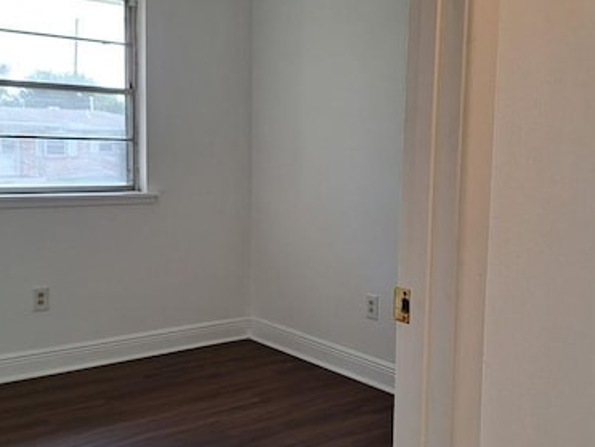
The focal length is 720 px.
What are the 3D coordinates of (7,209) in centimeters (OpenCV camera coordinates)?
(-139, -7, 343)

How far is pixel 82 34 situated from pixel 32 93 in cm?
41

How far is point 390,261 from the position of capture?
11.3 ft

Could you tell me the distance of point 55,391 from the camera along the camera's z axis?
11.1 feet

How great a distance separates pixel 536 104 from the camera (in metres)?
1.21

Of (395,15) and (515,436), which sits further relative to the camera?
(395,15)

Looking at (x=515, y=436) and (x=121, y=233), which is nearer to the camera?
(x=515, y=436)

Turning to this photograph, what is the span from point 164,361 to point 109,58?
1633 mm

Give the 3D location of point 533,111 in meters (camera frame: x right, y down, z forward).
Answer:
(0.39, -0.19, 1.21)

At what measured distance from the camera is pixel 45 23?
355 centimetres

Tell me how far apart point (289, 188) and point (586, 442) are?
2752 millimetres

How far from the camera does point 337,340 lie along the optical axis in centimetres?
379

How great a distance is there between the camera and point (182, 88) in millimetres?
3939

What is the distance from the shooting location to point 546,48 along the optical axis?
3.96 feet

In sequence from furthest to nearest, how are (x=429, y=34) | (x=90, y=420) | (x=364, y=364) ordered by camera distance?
(x=364, y=364) > (x=90, y=420) > (x=429, y=34)

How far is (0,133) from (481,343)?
9.58 feet

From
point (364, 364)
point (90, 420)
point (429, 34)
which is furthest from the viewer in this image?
point (364, 364)

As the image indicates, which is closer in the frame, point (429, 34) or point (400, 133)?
point (429, 34)

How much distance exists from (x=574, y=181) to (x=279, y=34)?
294 cm

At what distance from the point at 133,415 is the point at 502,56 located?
247 cm

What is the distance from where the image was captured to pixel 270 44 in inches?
160

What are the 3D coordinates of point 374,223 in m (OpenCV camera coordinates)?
(0.38, 0.00, 3.53)

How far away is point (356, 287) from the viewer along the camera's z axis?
3.65m
